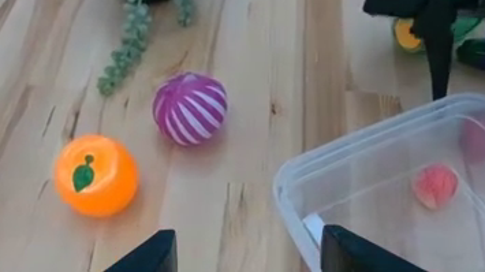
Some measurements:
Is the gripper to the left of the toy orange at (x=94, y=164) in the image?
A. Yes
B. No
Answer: B. No
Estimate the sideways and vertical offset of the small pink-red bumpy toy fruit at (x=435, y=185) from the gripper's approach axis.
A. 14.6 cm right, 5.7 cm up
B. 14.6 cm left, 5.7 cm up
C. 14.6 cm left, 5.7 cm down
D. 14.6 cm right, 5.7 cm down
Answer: D. 14.6 cm right, 5.7 cm down
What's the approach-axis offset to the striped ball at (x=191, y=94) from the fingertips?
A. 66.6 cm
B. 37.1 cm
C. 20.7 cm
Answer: C. 20.7 cm
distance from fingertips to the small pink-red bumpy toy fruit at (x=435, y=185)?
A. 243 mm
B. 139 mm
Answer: A. 243 mm
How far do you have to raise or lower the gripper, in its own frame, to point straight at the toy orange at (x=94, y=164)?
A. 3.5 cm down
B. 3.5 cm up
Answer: A. 3.5 cm down
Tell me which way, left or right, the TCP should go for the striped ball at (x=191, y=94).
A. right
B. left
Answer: B. left
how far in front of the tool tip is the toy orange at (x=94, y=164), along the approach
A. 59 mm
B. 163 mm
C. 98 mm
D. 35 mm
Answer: B. 163 mm
